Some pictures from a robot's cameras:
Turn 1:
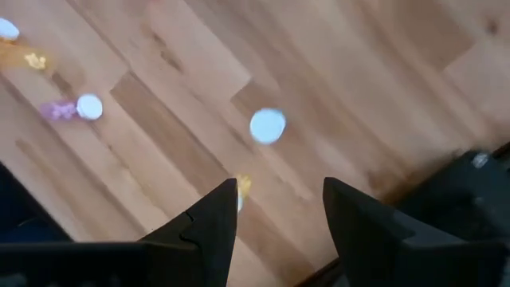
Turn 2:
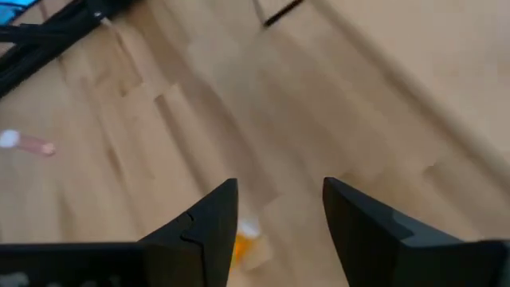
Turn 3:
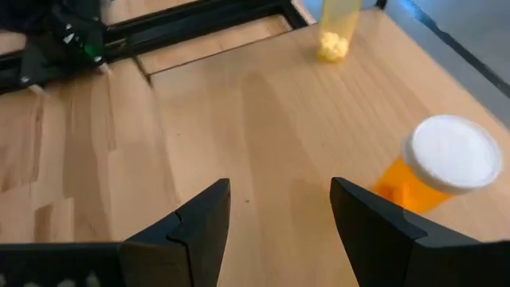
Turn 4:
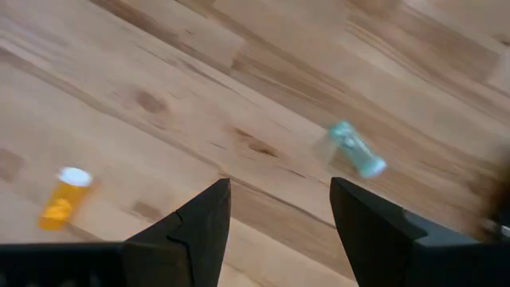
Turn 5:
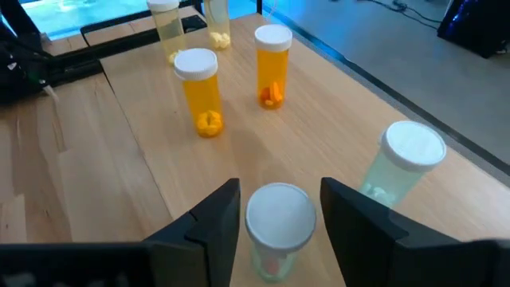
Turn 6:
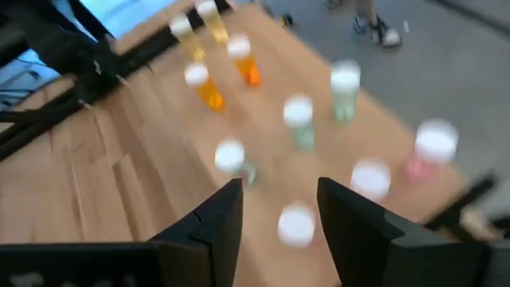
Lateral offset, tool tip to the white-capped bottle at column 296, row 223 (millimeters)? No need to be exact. 16 mm right
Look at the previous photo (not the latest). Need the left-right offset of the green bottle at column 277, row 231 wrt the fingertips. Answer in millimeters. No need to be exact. 4 mm left
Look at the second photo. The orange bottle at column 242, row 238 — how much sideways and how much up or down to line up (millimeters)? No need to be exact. 31 mm left, then 151 mm down
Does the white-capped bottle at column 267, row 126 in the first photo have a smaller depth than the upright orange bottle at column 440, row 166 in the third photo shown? No
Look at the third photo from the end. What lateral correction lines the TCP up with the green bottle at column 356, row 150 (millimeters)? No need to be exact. 95 mm right
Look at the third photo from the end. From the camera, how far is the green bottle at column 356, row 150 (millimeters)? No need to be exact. About 283 mm
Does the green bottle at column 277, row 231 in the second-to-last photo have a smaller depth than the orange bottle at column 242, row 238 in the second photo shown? Yes
